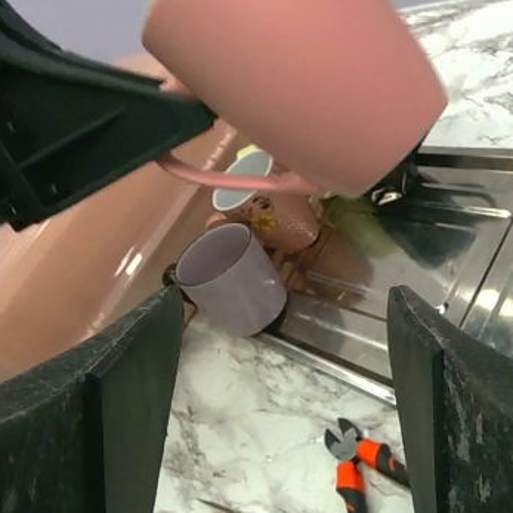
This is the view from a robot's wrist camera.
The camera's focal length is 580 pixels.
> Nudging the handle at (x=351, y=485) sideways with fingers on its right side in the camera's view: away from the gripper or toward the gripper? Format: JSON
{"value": "toward the gripper"}
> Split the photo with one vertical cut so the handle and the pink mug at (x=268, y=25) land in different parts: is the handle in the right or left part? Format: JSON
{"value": "right"}
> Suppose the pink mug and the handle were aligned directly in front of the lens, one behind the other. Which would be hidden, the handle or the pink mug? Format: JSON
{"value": "the handle"}
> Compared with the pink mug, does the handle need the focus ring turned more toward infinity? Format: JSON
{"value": "yes"}
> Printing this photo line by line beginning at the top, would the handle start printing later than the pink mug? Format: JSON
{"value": "yes"}
